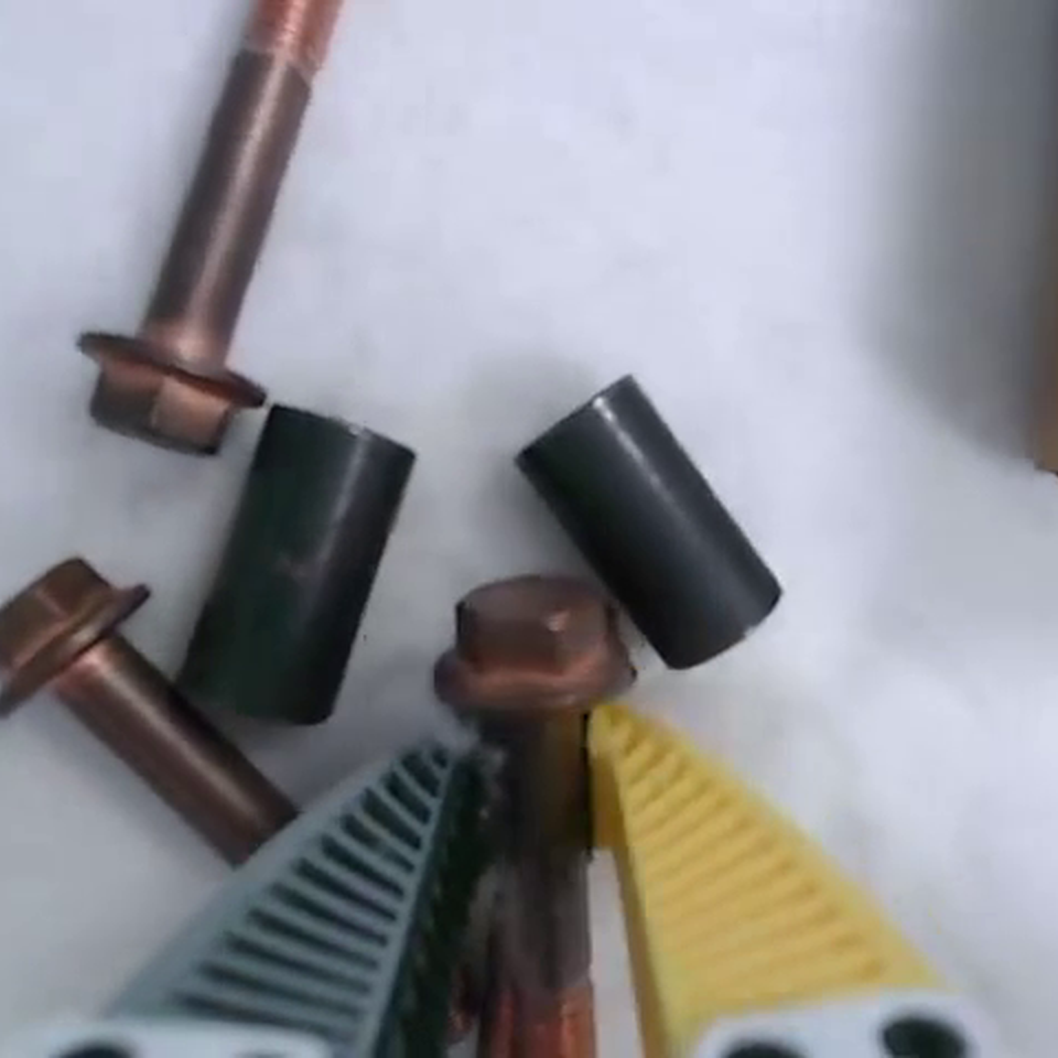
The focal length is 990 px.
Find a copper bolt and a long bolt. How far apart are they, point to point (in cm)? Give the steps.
Copper bolt: at (49, 638), depth ≈ 10.8 cm
Long bolt: at (166, 391), depth ≈ 10.8 cm
Difference across the image ≈ 3.0 cm
Depth difference = 10.8 - 10.8 = 0.0 cm
Total distance = √(difference across the image² + depth difference²) = √(3.0² + 0.0²) = 3.0 cm
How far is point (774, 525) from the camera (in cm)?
14.0
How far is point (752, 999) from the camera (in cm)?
8.0
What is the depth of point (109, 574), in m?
0.12
